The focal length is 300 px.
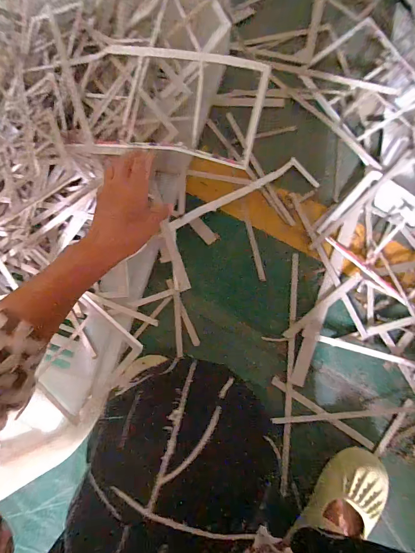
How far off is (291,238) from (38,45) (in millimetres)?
585

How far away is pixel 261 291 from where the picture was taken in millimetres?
563

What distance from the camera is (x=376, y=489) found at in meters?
0.463

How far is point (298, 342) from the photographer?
1.771 feet

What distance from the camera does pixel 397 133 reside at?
579mm

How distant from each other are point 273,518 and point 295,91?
760mm

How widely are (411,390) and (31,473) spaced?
60.0cm

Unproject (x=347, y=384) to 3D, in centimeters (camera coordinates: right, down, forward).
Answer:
(24.8, 19.2, 53.1)

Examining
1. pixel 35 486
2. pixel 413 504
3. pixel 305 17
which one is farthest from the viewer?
pixel 305 17

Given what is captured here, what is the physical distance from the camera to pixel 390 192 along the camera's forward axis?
56.7 cm

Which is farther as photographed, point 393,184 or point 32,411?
point 393,184

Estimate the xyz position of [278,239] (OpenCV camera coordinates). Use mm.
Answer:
(135, -71, 566)

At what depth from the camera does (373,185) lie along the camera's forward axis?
57.0 cm

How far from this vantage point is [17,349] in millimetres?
255

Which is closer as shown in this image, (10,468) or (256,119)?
(10,468)

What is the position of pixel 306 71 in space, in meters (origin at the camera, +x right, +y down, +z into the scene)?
(0.204, -0.426, 0.620)

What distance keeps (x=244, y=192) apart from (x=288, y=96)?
0.229 m

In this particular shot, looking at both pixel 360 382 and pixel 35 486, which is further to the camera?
pixel 360 382

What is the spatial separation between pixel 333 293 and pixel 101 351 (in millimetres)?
428

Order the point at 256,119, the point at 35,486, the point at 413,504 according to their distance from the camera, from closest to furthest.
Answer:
1. the point at 35,486
2. the point at 256,119
3. the point at 413,504

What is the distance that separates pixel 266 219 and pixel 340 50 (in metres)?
0.397

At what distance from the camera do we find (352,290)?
0.548 metres

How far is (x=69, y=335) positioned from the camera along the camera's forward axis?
1.665 feet
